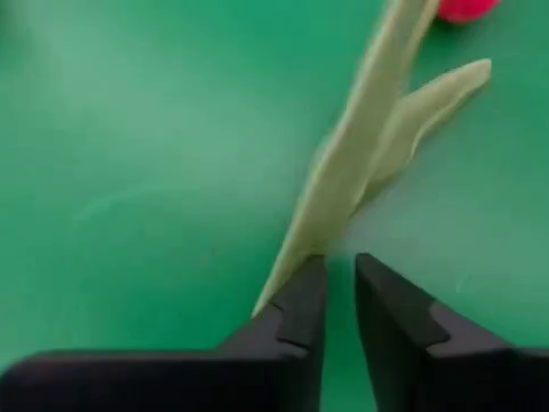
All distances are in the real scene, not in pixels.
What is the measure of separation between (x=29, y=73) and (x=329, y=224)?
0.368ft

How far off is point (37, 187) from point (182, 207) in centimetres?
4.7

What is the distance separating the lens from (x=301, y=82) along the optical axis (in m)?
0.13

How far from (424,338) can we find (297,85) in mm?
94

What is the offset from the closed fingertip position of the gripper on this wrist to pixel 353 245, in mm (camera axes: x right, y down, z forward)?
(4, -6, 8)

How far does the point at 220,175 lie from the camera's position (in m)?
0.12

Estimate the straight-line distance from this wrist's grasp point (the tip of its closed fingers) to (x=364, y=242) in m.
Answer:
0.01

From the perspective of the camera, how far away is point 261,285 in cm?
11.8

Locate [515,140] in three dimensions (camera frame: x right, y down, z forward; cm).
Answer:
(8.3, -2.3, 12.0)

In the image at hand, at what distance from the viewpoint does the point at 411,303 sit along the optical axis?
69mm

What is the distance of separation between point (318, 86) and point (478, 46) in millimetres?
59

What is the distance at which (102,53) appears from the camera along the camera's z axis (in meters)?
0.13

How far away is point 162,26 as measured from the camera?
0.13 m

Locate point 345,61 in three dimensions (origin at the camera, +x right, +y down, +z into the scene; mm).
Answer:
(25, -50, 127)

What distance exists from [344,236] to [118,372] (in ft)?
0.29

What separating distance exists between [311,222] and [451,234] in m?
0.05

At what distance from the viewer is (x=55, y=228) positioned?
124 millimetres

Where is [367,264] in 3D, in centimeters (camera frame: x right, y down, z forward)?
(2.3, 1.5, 9.1)

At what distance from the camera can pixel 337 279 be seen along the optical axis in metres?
0.11

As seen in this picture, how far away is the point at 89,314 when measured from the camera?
0.12 metres

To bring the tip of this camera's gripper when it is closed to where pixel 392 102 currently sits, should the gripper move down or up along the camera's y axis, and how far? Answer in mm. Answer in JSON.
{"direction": "up", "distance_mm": 52}

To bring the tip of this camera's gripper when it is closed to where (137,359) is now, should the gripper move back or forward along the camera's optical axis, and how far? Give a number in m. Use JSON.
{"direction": "back", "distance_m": 0.072}
